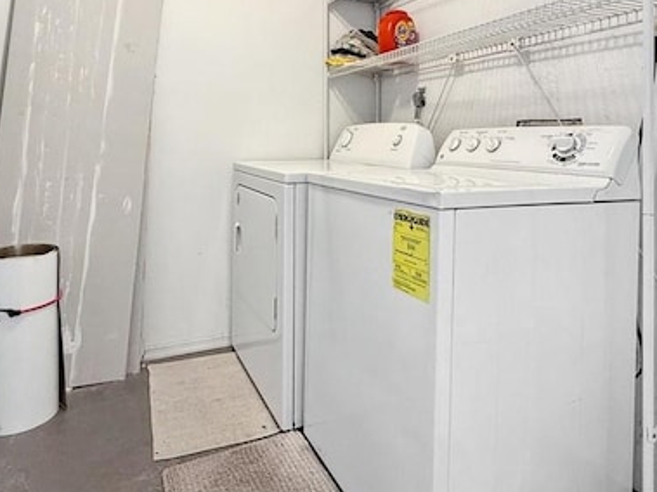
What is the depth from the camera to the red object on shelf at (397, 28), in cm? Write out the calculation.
Opposite edges: (395, 9), (395, 50)
Physical size parallel to the image plane ≈ 20.5 cm
Size in pixels = 50 − 9 = 41 px
Focal length ≈ 480 px
Distance from the camera = focal length × physical size ÷ size in pixels = 480 × 20.5 ÷ 41 = 240.0 cm
